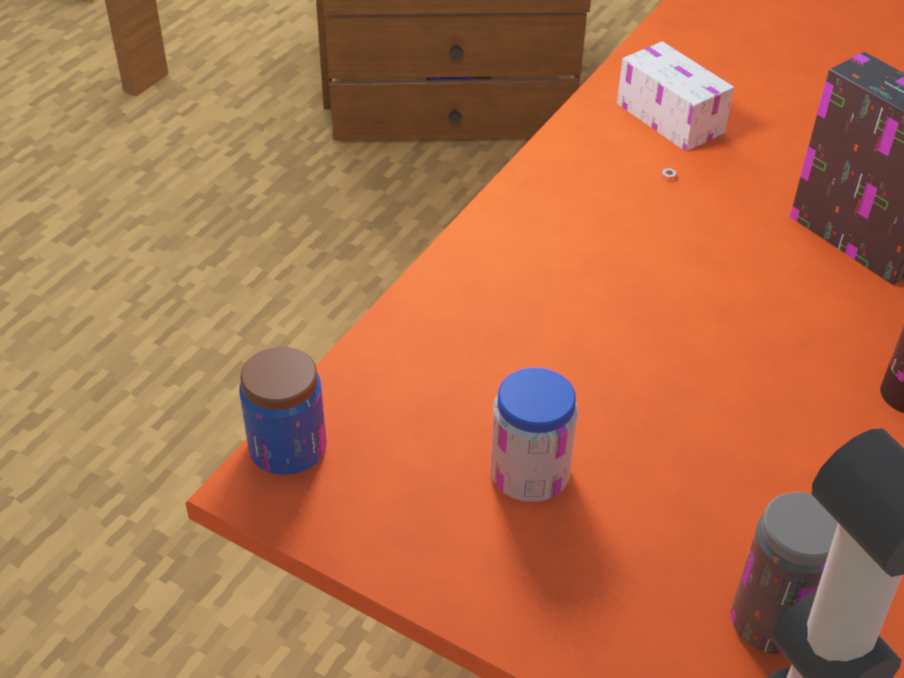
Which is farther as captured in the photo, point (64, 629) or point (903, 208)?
point (64, 629)

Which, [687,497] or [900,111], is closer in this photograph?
[687,497]

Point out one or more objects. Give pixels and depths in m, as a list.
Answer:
- jar [533, 433]: 1.141 m

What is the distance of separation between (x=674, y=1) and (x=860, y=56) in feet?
1.812

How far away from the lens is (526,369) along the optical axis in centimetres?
117.7

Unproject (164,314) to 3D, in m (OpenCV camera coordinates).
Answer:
(-0.531, -0.045, 2.278)

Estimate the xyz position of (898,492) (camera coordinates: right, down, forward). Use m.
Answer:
(0.281, 0.096, 0.776)

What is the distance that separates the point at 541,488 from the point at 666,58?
2.365 feet

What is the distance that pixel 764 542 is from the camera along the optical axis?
40.16 inches

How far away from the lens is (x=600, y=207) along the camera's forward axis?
1.541 meters

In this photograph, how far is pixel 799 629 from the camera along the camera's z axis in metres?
0.940

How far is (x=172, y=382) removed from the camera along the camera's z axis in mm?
2157

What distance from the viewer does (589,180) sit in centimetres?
157.9

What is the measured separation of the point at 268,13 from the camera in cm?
303.9

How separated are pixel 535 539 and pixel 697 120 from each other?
2.222ft

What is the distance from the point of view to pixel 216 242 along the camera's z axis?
95.48 inches

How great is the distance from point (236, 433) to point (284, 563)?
92.5cm

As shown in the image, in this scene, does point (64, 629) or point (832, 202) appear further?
point (64, 629)
